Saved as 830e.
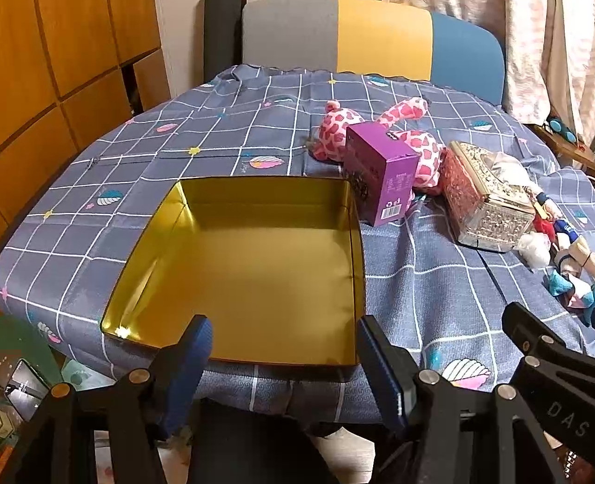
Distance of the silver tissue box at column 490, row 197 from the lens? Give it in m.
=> 0.330 meters
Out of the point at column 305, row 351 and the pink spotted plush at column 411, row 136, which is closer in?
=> the point at column 305, row 351
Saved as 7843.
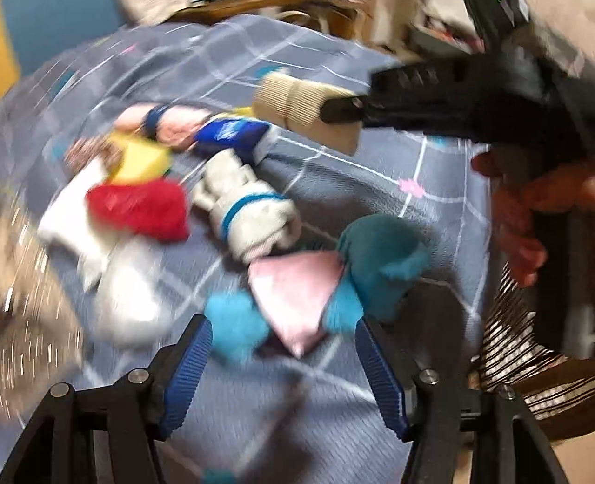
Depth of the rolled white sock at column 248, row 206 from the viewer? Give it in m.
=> 0.208 meters
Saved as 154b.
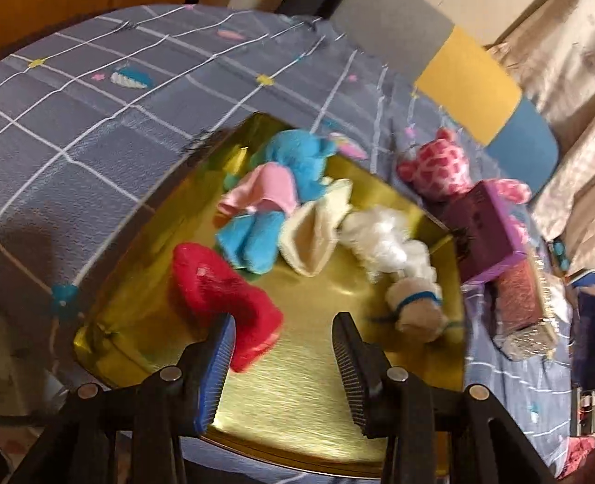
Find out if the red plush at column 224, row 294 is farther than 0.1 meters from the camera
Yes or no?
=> yes
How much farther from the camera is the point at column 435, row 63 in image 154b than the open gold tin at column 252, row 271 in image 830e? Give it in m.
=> 0.422 meters
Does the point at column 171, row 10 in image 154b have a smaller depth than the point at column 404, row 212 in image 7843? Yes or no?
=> no
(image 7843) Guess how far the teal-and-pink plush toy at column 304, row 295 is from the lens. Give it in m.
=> 0.174 meters
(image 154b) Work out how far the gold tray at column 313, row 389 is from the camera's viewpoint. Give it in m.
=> 0.200 meters
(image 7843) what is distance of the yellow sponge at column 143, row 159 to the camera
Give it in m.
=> 0.243 meters
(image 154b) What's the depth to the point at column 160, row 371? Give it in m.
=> 0.074 meters
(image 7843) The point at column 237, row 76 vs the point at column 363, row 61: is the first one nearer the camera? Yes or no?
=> yes
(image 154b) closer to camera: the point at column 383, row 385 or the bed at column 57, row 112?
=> the point at column 383, row 385
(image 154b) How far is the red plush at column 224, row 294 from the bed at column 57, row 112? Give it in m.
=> 0.281 meters
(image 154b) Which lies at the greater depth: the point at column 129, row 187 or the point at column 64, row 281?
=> the point at column 129, row 187
